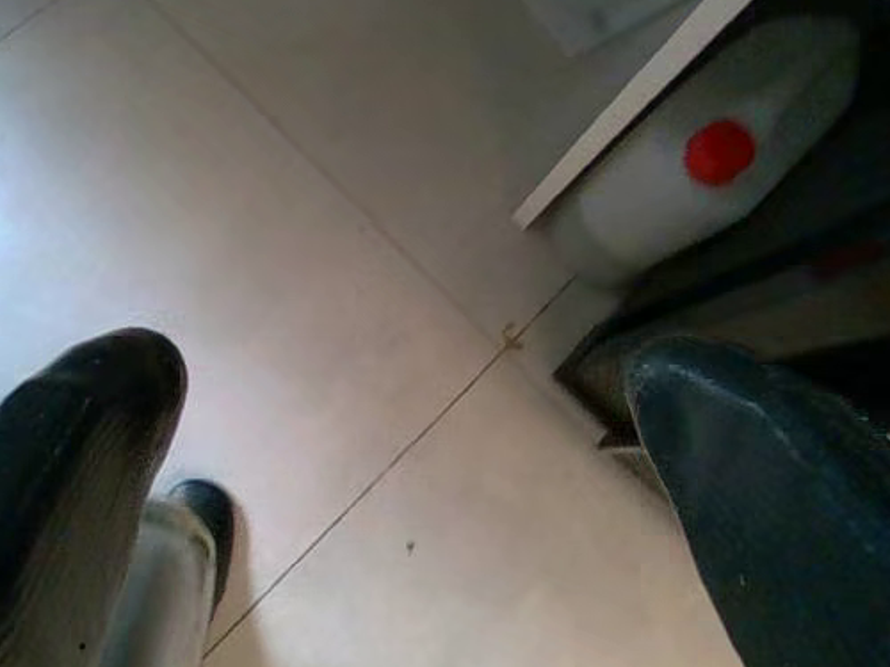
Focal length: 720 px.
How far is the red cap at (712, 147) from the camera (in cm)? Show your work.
Physical size ~ 4.2 cm
Endpoints: (697, 132), (738, 173)
Size in pixels = sqrt((738 - 697)**2 + (173 - 132)**2) = 58 px
Depth = focal length * physical size / size in pixels = 720 * 4.2 / 58 = 52.1 cm
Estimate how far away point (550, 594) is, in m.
0.699
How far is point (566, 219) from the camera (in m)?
0.690
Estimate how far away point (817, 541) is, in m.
0.066
